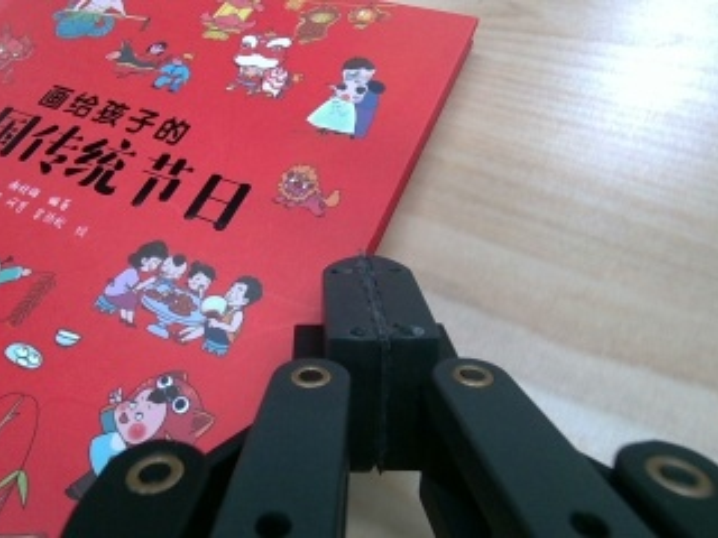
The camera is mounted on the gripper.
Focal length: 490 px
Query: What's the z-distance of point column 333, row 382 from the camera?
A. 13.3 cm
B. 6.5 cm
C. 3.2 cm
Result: B
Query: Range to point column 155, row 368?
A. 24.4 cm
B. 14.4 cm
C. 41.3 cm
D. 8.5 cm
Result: D
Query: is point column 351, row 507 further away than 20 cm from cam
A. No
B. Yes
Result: A
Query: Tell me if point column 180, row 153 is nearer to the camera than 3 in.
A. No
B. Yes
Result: A
